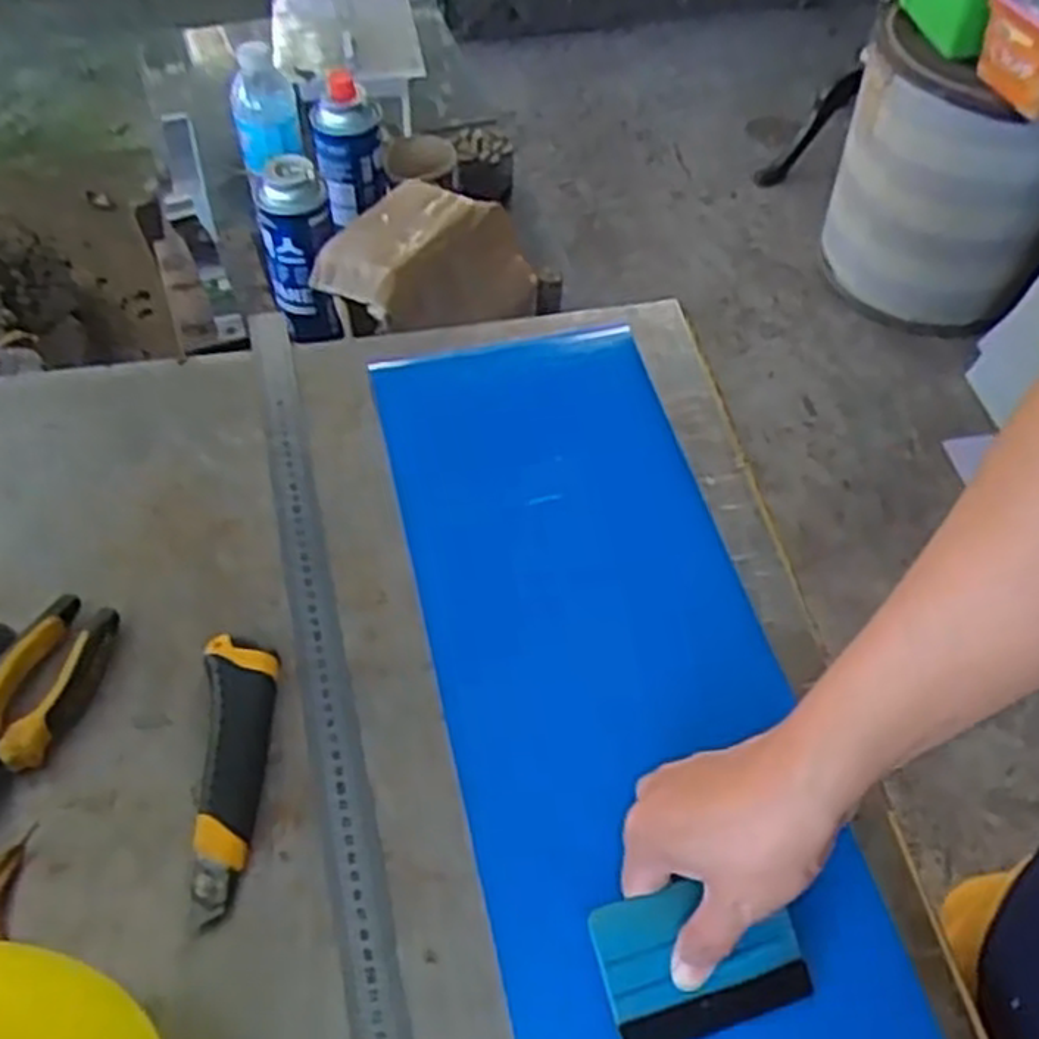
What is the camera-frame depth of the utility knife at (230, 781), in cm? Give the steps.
Opposite edges: (236, 637), (217, 924)
Real span across the line of sight ≈ 15.7 cm
Span in the image = √((236 - 217)² + (924 - 637)²) = 288 px
Focal length ≈ 1040 px
Distance from the camera = focal length × real span / span in the image = 1040 × 15.7 / 288 = 56.7 cm
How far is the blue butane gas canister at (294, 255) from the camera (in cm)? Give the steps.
Opposite edges: (284, 156), (312, 343)
Real span across the line of sight ≈ 17.5 cm
Span in the image = √((312 - 284)² + (343 - 156)²) = 189 px
Distance from the camera = focal length × real span / span in the image = 1040 × 17.5 / 189 = 96.3 cm
